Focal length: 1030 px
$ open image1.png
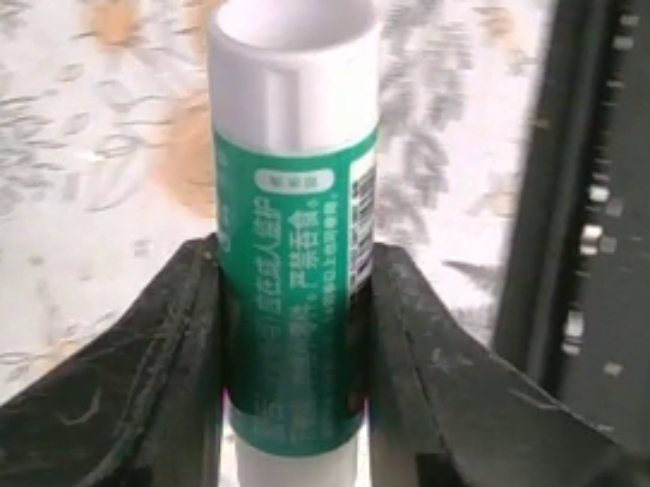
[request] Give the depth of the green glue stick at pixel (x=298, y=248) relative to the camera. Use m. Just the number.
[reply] 0.120
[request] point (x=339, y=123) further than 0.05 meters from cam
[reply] yes
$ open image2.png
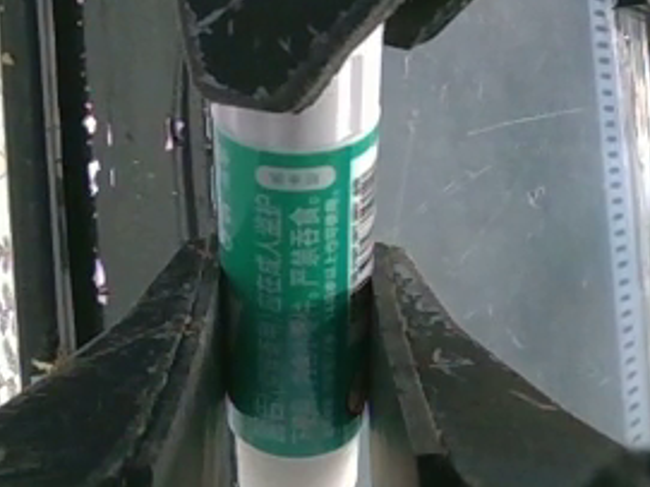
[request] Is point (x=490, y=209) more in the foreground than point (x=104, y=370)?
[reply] no
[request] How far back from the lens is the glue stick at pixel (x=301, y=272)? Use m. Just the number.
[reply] 0.121
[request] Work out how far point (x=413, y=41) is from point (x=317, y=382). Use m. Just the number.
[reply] 0.044
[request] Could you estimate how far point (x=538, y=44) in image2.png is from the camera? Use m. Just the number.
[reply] 0.629
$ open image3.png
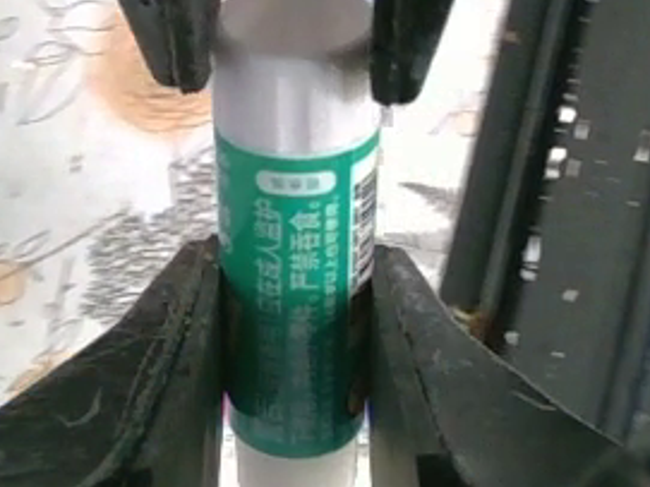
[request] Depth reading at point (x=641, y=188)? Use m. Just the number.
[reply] 0.375
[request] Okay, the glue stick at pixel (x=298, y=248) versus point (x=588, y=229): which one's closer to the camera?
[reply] glue stick at pixel (x=298, y=248)
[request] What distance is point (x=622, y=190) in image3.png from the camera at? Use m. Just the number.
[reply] 0.372
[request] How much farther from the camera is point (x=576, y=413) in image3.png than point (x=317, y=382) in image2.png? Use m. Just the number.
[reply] 0.251
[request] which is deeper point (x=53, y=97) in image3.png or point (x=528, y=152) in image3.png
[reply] point (x=528, y=152) in image3.png
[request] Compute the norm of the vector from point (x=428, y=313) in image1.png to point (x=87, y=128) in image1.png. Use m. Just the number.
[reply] 0.219
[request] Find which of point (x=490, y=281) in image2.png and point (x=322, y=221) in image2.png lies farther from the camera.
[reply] point (x=490, y=281) in image2.png
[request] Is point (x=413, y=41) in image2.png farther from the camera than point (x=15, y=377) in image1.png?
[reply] no
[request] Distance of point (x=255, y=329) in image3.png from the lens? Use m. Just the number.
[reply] 0.128
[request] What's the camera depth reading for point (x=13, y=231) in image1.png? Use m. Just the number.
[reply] 0.305
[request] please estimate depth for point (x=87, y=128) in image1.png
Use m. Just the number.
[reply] 0.311
